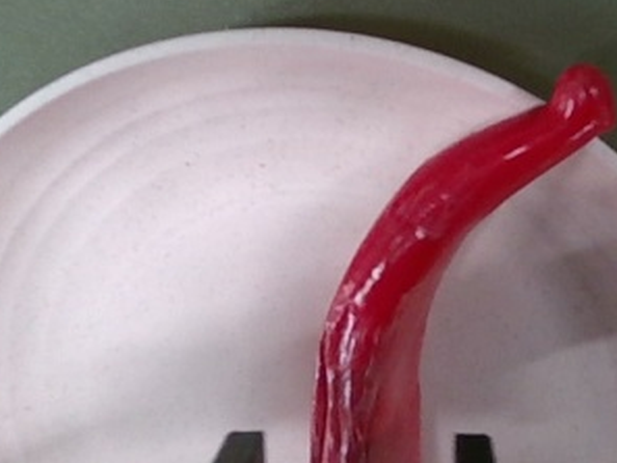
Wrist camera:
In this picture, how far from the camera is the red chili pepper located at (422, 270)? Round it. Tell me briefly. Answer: Along the camera's viewing axis, the red chili pepper located at (422, 270) is 16 centimeters out.
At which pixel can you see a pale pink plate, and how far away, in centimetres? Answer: (92, 270), 20 centimeters
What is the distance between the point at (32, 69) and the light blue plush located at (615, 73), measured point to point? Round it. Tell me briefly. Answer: I don't see the light blue plush anywhere in the frame.
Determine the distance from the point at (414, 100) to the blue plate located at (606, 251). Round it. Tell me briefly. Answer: No blue plate in view, so I can't say.
